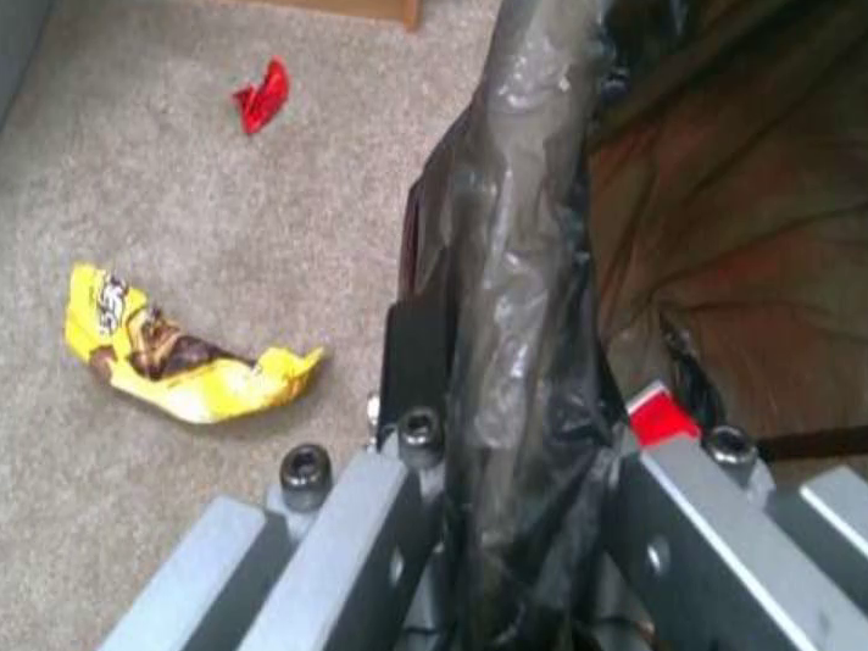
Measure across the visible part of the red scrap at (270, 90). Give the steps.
Physical size ≈ 6.6 cm
Endpoints: (240, 118), (288, 75)
Size in the image = sqrt((288 - 240)^2 + (118 - 75)^2) = 64 px
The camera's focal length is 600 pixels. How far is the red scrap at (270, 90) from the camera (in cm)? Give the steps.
Distance from the camera = focal length * physical size / size in the image = 600 * 6.6 / 64 = 61.9 cm
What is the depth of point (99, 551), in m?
0.375
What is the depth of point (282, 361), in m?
0.416
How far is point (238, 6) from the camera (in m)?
0.735
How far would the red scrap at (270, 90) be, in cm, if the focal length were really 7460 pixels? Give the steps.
Distance from the camera = focal length * physical size / size in the image = 7460 * 6.6 / 64 = 769.3 cm
